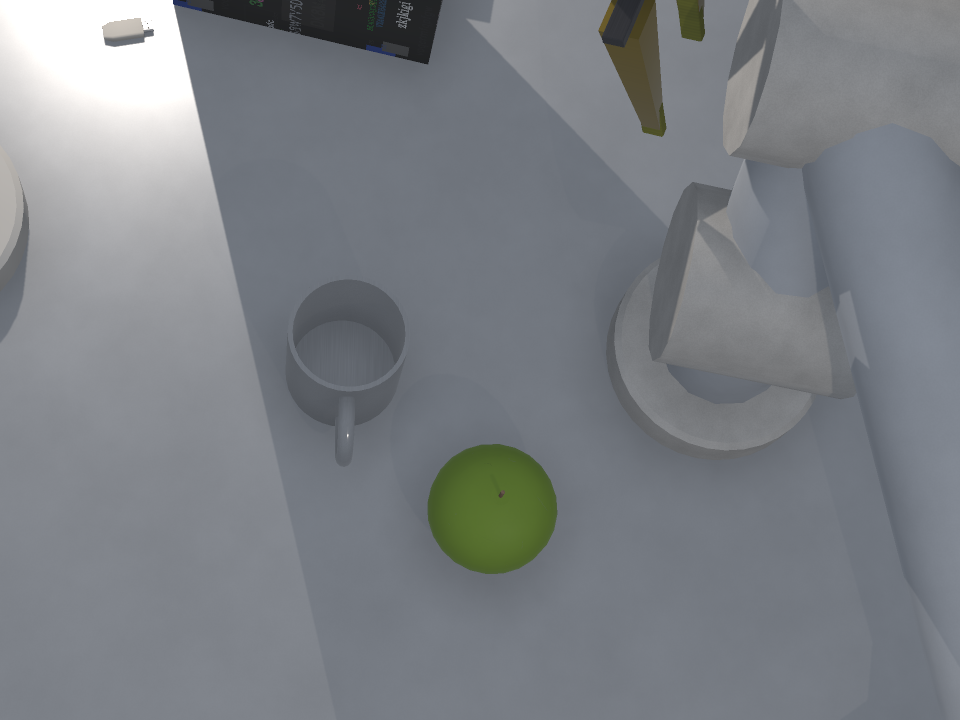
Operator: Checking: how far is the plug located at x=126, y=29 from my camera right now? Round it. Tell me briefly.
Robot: About 114 cm.
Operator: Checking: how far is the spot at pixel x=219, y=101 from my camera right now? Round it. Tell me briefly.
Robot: About 113 cm.
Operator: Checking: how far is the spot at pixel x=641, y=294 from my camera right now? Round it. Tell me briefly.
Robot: About 109 cm.
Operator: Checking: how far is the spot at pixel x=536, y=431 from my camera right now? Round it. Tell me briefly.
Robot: About 109 cm.
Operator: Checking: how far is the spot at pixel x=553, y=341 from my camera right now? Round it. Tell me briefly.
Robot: About 111 cm.
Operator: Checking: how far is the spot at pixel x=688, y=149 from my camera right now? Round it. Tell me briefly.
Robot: About 117 cm.
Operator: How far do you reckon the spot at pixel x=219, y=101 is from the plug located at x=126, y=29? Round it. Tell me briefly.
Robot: Around 8 cm, point to point.
